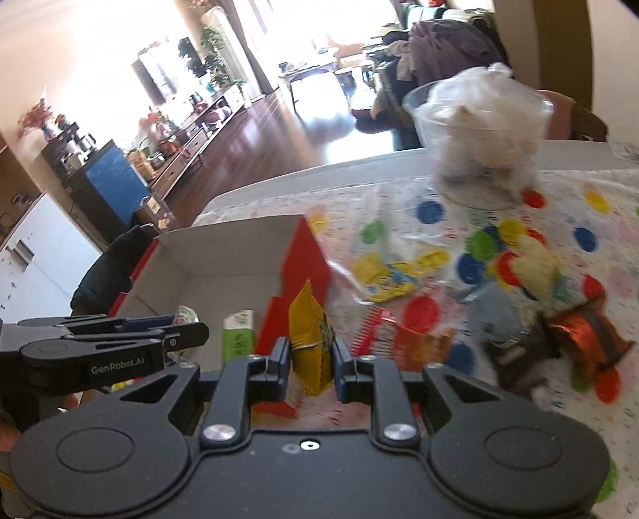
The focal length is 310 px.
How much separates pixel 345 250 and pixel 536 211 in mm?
301

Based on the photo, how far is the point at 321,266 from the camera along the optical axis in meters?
0.387

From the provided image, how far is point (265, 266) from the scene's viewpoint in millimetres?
441

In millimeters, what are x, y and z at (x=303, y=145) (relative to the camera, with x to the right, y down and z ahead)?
(-139, -1012, 2589)

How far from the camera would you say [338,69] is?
3.286m

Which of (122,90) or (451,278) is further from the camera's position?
(122,90)

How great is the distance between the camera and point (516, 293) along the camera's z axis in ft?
1.002

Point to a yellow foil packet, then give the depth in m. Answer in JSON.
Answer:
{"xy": [311, 341], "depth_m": 0.128}

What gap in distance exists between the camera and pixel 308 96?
335.5 centimetres

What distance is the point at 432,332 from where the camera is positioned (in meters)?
0.314

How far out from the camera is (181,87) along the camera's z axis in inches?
120.95

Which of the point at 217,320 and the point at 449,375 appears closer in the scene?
the point at 449,375

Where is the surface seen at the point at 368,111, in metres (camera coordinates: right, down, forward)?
(0.411, -1.217, 2.295)

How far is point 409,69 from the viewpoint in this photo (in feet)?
4.846

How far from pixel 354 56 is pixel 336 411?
4.336 meters

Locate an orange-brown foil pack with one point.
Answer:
(584, 333)

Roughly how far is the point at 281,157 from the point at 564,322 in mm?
2587

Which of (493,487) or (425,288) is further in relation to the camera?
(425,288)

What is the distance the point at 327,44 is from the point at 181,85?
205.1 centimetres

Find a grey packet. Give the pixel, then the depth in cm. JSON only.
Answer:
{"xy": [494, 310], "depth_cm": 28.6}
